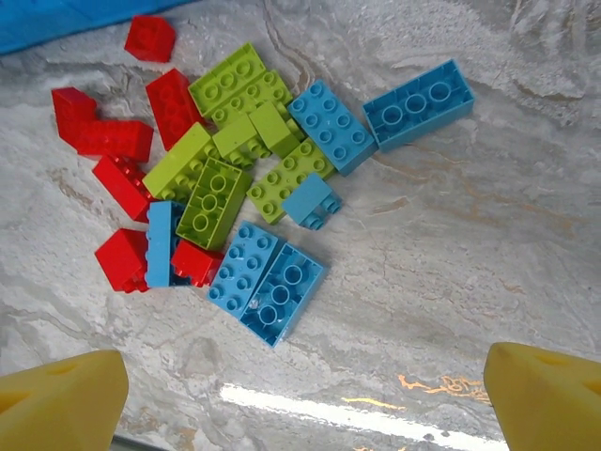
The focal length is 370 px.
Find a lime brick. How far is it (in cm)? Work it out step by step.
Position in the image: (268, 193)
Opposite edges: (258, 209), (322, 154)
Size in pixels = sqrt((322 - 258)^2 + (209 - 154)^2) = 84 px
Physical size ≈ 6.1 cm
Depth = focal length * physical size / size in pixels = 370 * 6.1 / 84 = 26.9 cm
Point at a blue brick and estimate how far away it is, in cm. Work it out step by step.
Position in the image: (324, 117)
Opposite edges: (304, 92), (362, 162)
Size in pixels = sqrt((362 - 304)^2 + (162 - 92)^2) = 91 px
Physical size ≈ 6.6 cm
Depth = focal length * physical size / size in pixels = 370 * 6.6 / 91 = 26.8 cm
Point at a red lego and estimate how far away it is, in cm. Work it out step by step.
Position in the image: (151, 38)
Opposite edges: (128, 32), (172, 45)
Size in pixels = sqrt((172 - 128)^2 + (45 - 32)^2) = 46 px
Physical size ≈ 3.8 cm
Depth = focal length * physical size / size in pixels = 370 * 3.8 / 46 = 30.6 cm
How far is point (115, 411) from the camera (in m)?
0.089
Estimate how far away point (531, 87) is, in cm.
23.4
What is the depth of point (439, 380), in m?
0.229
